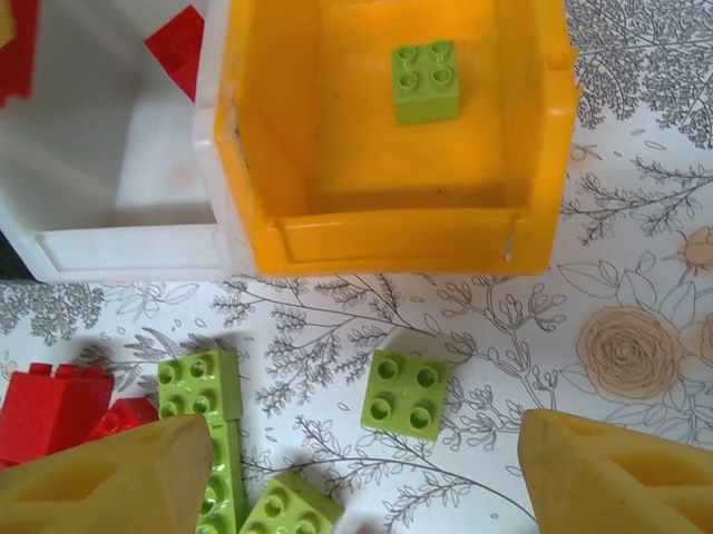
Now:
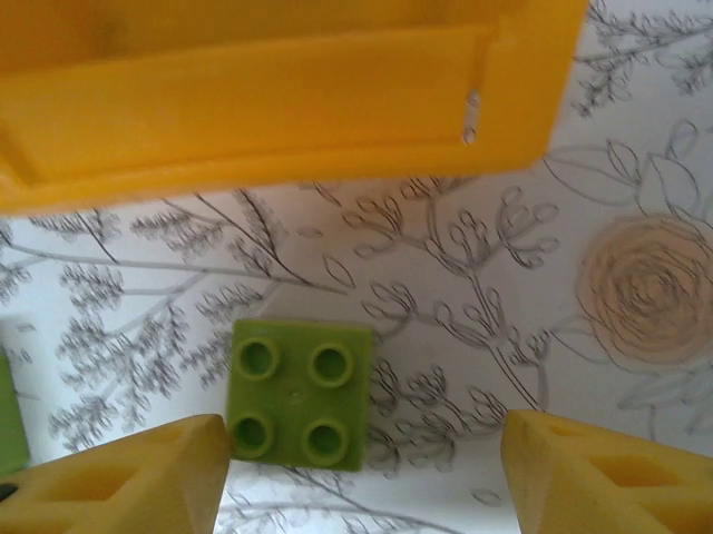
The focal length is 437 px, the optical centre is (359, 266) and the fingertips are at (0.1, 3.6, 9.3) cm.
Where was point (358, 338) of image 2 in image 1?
[442, 366]
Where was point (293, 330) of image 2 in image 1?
[407, 358]
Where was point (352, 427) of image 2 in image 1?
[434, 415]
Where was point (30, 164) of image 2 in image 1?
[292, 253]
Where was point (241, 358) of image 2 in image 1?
[378, 369]
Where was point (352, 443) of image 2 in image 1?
[434, 423]
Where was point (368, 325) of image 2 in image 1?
[448, 358]
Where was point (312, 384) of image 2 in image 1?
[415, 387]
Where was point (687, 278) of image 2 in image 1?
[648, 346]
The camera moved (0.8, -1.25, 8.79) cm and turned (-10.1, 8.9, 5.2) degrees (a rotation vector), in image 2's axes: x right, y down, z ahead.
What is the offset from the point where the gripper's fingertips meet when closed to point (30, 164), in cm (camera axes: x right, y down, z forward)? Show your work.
In image 1: (292, 253)
Lens distortion: small
Without the rotation = (292, 253) rotated by (10.1, -8.9, -5.2) degrees = (213, 182)
Shift in x = 213 - 30 = 183 px
Pixels from centre = 213 - 359 = -146 px
Depth = (focal length * move right - pixels from centre * move ahead) / shift = (437 * 0.8 - (-146) * 8.79) / 183 = (349.6 - (-1283.34)) / 183 = 1632.94 / 183 = 8.9 cm
Right of the camera = (x - centre x) * depth / focal length = (30 - 359) * 8.9 / 437 = -6.7 cm
Down from the camera = (y - centre y) * depth / focal length = (164 - 266) * 8.9 / 437 = -2.1 cm
Offset = (right, down, depth) - fingertips = (-6.7, -2.1, 8.9) - (0.1, 3.6, 9.3) = (-6.8, -5.7, -0.4) cm
Between the fingers? no
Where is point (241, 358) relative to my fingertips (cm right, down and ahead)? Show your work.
In image 1: (378, 369)
Lens distortion: small
Without the rotation = (378, 369) rotated by (10.1, -8.9, -5.2) degrees = (316, 291)
Shift in x = 316 - 241 = 75 px
Pixels from centre = 316 - 359 = -43 px
Depth = (focal length * move right - pixels from centre * move ahead) / shift = (437 * 0.8 - (-43) * 8.79) / 75 = (349.6 - (-377.97)) / 75 = 727.57 / 75 = 9.7 cm
Right of the camera = (x - centre x) * depth / focal length = (241 - 359) * 9.7 / 437 = -2.6 cm
Down from the camera = (y - centre y) * depth / focal length = (358 - 266) * 9.7 / 437 = 2.0 cm
Offset = (right, down, depth) - fingertips = (-2.6, 2.0, 9.7) - (0.1, 3.6, 9.3) = (-2.7, -1.6, 0.4) cm
Between the fingers? maybe
